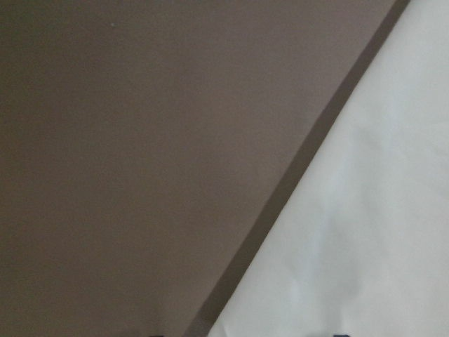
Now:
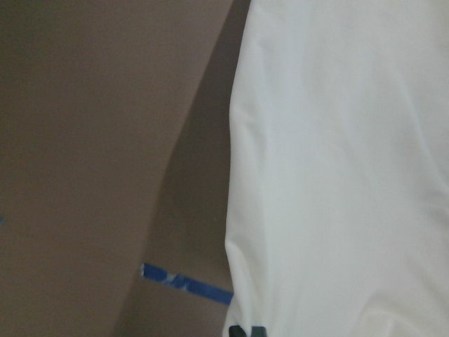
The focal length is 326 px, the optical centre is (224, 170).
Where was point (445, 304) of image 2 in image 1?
out of view
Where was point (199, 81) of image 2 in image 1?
[218, 278]
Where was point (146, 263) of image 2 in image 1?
out of view
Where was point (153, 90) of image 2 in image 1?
[142, 279]
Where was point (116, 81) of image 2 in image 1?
[89, 252]
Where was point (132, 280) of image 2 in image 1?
out of view
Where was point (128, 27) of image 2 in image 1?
[131, 175]
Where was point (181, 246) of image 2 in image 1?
out of view
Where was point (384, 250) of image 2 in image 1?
out of view
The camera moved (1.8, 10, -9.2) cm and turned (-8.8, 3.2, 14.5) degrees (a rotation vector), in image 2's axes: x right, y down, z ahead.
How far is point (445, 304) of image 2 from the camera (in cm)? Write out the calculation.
Match in image 1: out of view, so can't triangulate
Estimated depth ≈ 25.6 cm
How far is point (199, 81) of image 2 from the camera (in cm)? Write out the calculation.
Match in image 1: (218, 278)
Lens distortion: small
Corrected for the turn = (218, 278) rotated by (8.8, -3.2, -14.5) degrees = (221, 226)
Shift in y = 226 − 81 = 145 px
Pixels from centre = 226 − 170 = 56 px
Depth = (focal length × move down − pixels from centre × move ahead) ÷ shift = (326 × 10 − 56 × (-9.2)) ÷ 145 = (3260 − (-515.2)) ÷ 145 = 3775.2 ÷ 145 = 26.0 cm
